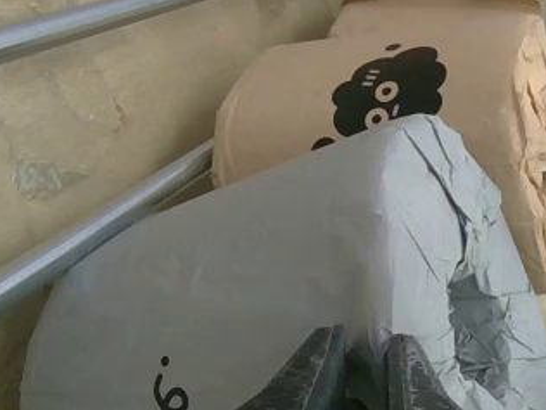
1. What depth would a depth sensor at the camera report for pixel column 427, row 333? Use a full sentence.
Along the camera's viewing axis, pixel column 427, row 333 is 152 millimeters out.
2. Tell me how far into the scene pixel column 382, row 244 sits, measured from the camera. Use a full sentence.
The camera sees pixel column 382, row 244 at a depth of 152 millimeters.
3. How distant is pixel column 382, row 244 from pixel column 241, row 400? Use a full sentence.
As the crow flies, pixel column 241, row 400 to pixel column 382, row 244 is 47 millimeters.
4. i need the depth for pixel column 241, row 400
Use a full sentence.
From the viewpoint of this photo, pixel column 241, row 400 is 165 millimeters away.
